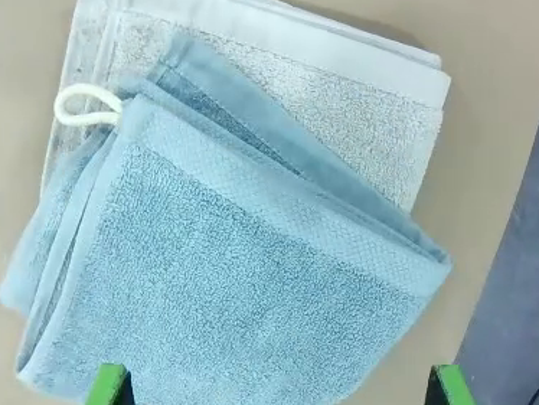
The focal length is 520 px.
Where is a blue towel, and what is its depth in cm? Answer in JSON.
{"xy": [205, 251], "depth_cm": 23.2}
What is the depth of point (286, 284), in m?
0.240
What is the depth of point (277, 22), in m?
0.249
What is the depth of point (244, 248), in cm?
23.2
